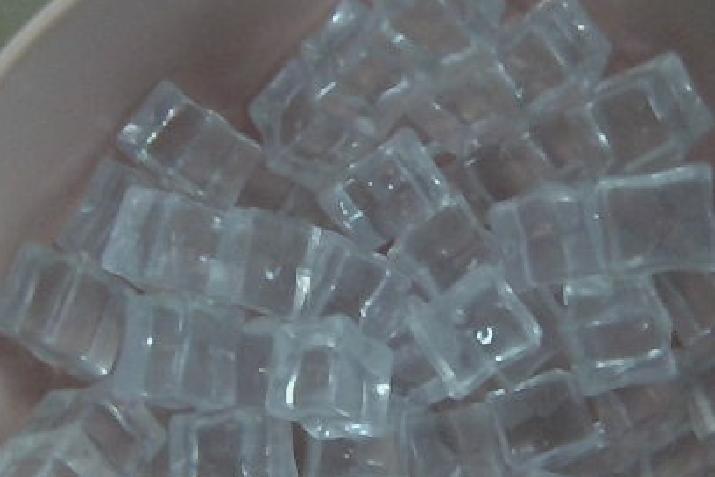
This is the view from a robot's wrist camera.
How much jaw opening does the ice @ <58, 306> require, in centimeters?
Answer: approx. 3 cm
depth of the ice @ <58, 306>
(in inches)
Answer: approx. 7 in
